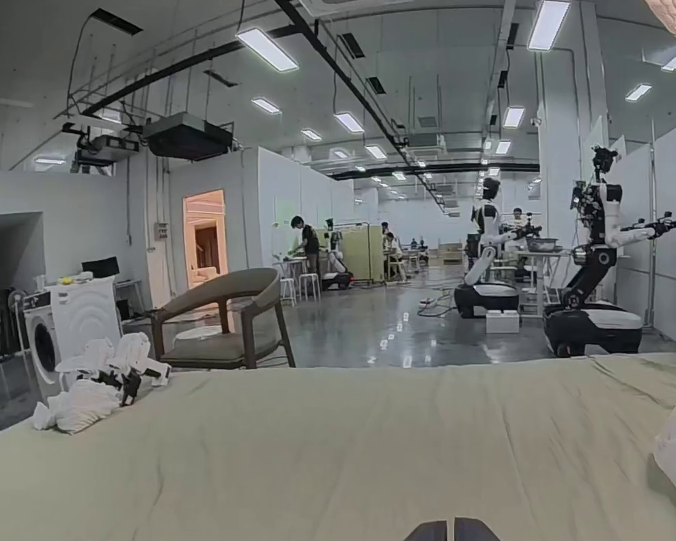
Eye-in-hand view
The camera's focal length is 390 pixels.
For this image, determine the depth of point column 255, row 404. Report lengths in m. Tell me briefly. From where the picture was taken, point column 255, row 404 is about 0.883 meters away.
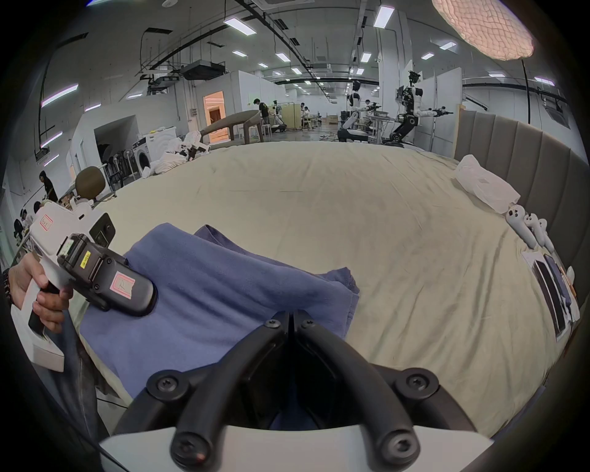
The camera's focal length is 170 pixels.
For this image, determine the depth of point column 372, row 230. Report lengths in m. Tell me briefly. From where the picture was taken, point column 372, row 230 is about 0.219 meters away.
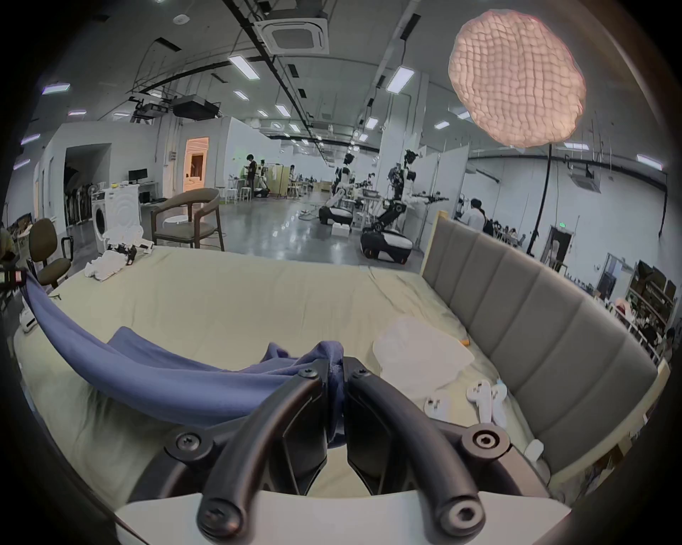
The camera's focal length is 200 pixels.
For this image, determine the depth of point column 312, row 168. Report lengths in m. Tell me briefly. From where the picture was taken, point column 312, row 168 is about 6.524 meters away.
